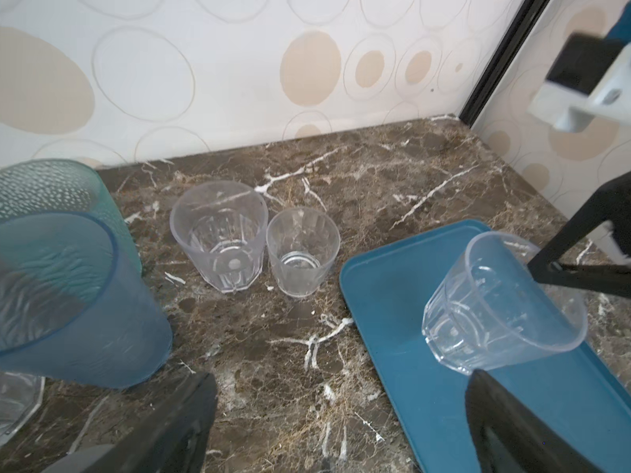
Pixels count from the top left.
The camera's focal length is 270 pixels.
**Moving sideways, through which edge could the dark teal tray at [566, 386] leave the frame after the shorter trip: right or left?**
right

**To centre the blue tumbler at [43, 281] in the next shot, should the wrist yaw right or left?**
left

